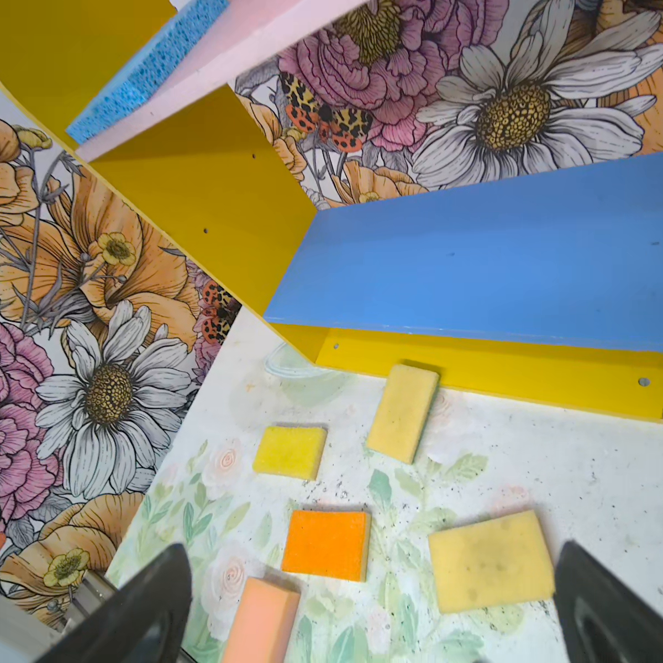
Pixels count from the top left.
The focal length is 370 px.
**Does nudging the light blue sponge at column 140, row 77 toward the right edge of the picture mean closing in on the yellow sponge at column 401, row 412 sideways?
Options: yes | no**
yes

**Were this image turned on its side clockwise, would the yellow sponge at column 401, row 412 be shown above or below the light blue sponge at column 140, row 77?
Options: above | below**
below

